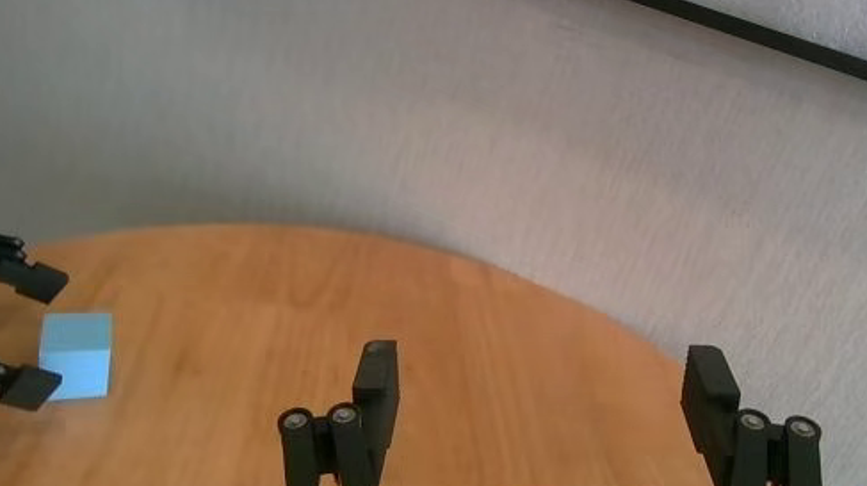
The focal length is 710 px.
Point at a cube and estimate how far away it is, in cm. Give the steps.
Location: (75, 348)
Edges: (75, 314), (75, 397)
Apparent size = 397 - 314 = 83 px
Physical size ≈ 4.1 cm
Depth = focal length · physical size / apparent size = 710 · 4.1 / 83 = 35.1 cm
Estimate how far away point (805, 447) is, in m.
0.136
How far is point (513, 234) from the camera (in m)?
0.573
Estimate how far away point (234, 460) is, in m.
0.344
